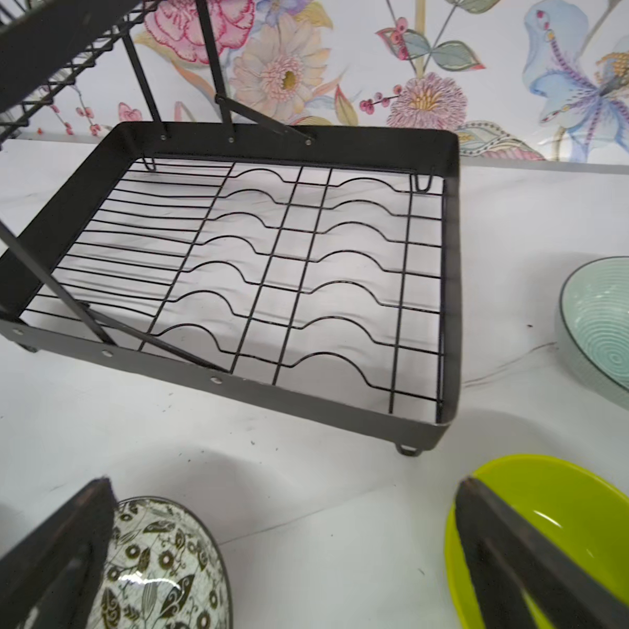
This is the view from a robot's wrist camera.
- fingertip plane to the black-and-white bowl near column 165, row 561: 78 mm.
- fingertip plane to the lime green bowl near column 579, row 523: 66 mm.
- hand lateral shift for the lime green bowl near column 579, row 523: Right 178 mm.
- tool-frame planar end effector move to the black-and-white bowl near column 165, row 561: Left 76 mm; down 168 mm.
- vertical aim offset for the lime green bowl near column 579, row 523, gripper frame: Down 115 mm.
